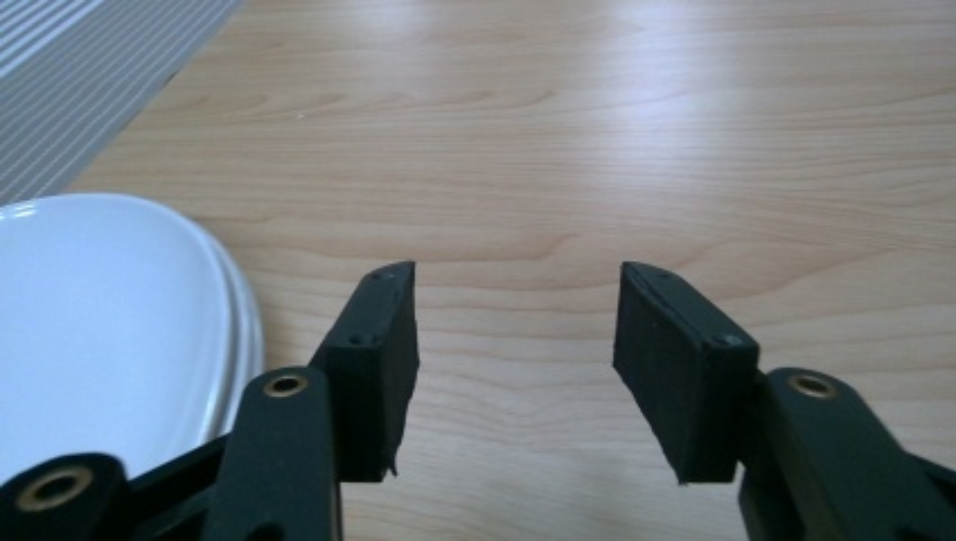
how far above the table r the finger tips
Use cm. 5.5 centimetres
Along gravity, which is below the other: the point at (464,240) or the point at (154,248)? the point at (464,240)
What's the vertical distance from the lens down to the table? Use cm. 14.8 centimetres
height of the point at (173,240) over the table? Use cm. 2.2 centimetres
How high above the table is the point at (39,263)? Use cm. 1.9 centimetres
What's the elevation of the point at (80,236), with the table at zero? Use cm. 2.2 centimetres
